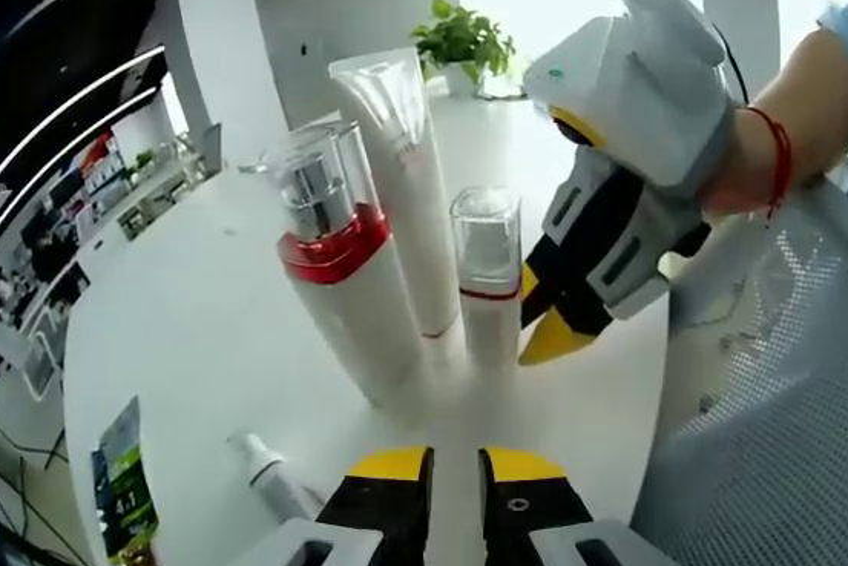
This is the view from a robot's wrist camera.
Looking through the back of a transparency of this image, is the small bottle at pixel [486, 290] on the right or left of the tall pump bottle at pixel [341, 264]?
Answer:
left
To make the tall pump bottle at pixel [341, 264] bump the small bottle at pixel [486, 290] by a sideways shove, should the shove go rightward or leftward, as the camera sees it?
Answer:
rightward
